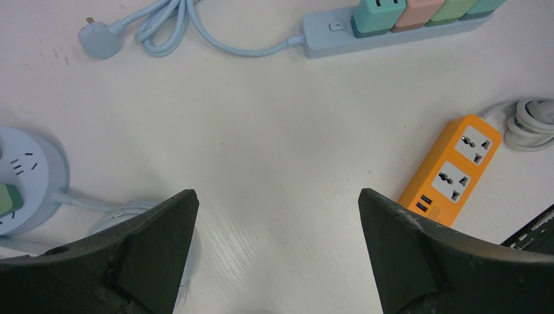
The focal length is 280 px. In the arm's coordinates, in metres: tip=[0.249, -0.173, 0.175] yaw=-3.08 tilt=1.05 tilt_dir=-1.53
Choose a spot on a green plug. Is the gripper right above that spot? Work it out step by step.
Green plug: at (10, 196)
Going straight down, the gripper lands at: (273, 199)
Gap right in the picture ≈ -0.242 m
Gap up in the picture ≈ 0.002 m
Picture right, in the arm's axes = (cos(yaw), sin(yaw)) = (cos(-3.08), sin(-3.08)) = (-0.998, -0.062)
Picture up, in the arm's axes = (-sin(yaw), cos(yaw)) = (0.062, -0.998)
Move = gap right × picture right + gap up × picture up = -0.242 × (-0.998, -0.062) + 0.002 × (0.062, -0.998) = (0.242, 0.013) m
Target = tip + move = (0.249, -0.173) + (0.242, 0.013) = (0.491, -0.160) m
Length of the move = √(0.242² + 0.013²) = 0.242 m
Lined up (within 0.02 m)? 0.242 ≥ 0.02, so no
